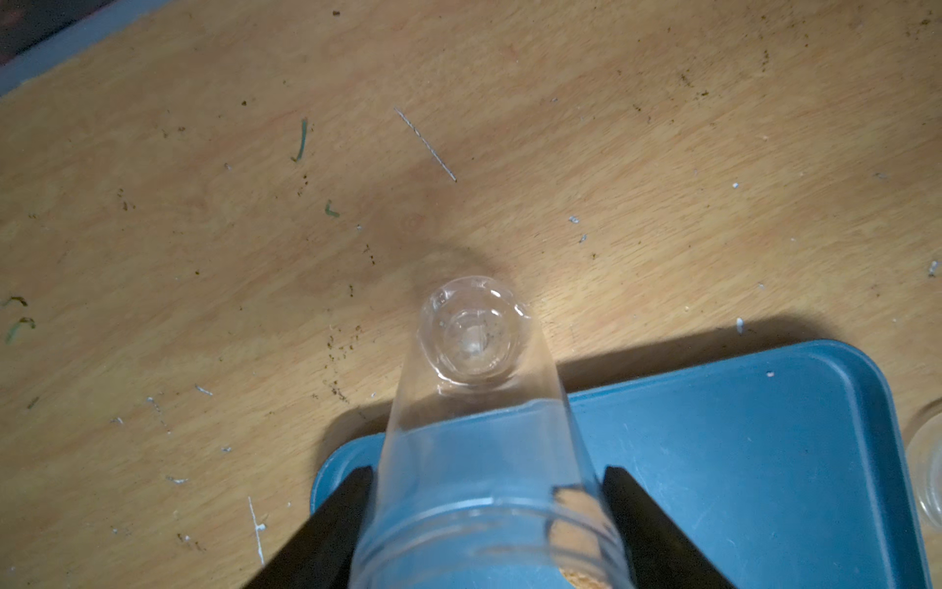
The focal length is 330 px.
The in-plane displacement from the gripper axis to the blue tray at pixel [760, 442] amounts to 15 centimeters right and 6 centimeters down.
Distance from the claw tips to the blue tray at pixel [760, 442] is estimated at 17 centimeters.
